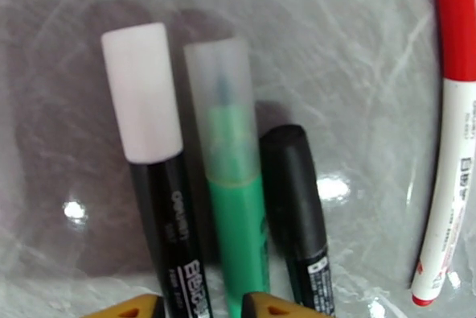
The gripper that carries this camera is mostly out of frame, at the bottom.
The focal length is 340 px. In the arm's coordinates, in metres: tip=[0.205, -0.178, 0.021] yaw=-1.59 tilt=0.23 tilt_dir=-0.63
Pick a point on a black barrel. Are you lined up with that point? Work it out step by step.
Black barrel: pixel (174, 248)
Going straight down, the gripper lands at: (212, 295)
Error right in the image ≈ -0.011 m
Error up in the image ≈ 0.020 m
Image right, in the arm's axes = (cos(yaw), sin(yaw)) = (cos(-1.59), sin(-1.59)) = (-0.019, -1.000)
Image up, in the arm's axes = (-sin(yaw), cos(yaw)) = (1.000, -0.019)
Move = error right × image right + error up × image up = -0.011 × (-0.019, -1.000) + 0.020 × (1.000, -0.019) = (0.020, 0.011) m
Goal = tip + move = (0.205, -0.178) + (0.020, 0.011) = (0.225, -0.167) m
Distance to move = √(0.020² + 0.011²) = 0.023 m
Lined up (within 0.02 m)? 0.023 ≥ 0.02, so no
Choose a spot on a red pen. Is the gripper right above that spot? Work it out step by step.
Red pen: pixel (446, 152)
Going straight down, the gripper lands at: (212, 295)
Error right in the image ≈ 0.087 m
Error up in the image ≈ 0.040 m
Image right, in the arm's axes = (cos(yaw), sin(yaw)) = (cos(-1.59), sin(-1.59)) = (-0.019, -1.000)
Image up, in the arm's axes = (-sin(yaw), cos(yaw)) = (1.000, -0.019)
Move = error right × image right + error up × image up = 0.087 × (-0.019, -1.000) + 0.040 × (1.000, -0.019) = (0.038, -0.088) m
Goal = tip + move = (0.205, -0.178) + (0.038, -0.088) = (0.243, -0.266) m
Distance to move = √(0.038² + (-0.088)²) = 0.096 m
Lined up (within 0.02 m)? 0.096 ≥ 0.02, so no
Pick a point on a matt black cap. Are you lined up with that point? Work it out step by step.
Matt black cap: pixel (289, 181)
Going straight down, the gripper lands at: (212, 295)
Error right in the image ≈ 0.020 m
Error up in the image ≈ 0.035 m
Image right, in the arm's axes = (cos(yaw), sin(yaw)) = (cos(-1.59), sin(-1.59)) = (-0.019, -1.000)
Image up, in the arm's axes = (-sin(yaw), cos(yaw)) = (1.000, -0.019)
Move = error right × image right + error up × image up = 0.020 × (-0.019, -1.000) + 0.035 × (1.000, -0.019) = (0.035, -0.021) m
Goal = tip + move = (0.205, -0.178) + (0.035, -0.021) = (0.240, -0.199) m
Distance to move = √(0.035² + (-0.021)²) = 0.041 m
Lined up (within 0.02 m)? 0.041 ≥ 0.02, so no
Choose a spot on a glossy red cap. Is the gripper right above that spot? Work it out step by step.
Glossy red cap: pixel (457, 26)
Going straight down, the gripper lands at: (212, 295)
Error right in the image ≈ 0.082 m
Error up in the image ≈ 0.085 m
Image right, in the arm's axes = (cos(yaw), sin(yaw)) = (cos(-1.59), sin(-1.59)) = (-0.019, -1.000)
Image up, in the arm's axes = (-sin(yaw), cos(yaw)) = (1.000, -0.019)
Move = error right × image right + error up × image up = 0.082 × (-0.019, -1.000) + 0.085 × (1.000, -0.019) = (0.083, -0.084) m
Goal = tip + move = (0.205, -0.178) + (0.083, -0.084) = (0.288, -0.262) m
Distance to move = √(0.083² + (-0.084)²) = 0.118 m
Lined up (within 0.02 m)? 0.118 ≥ 0.02, so no
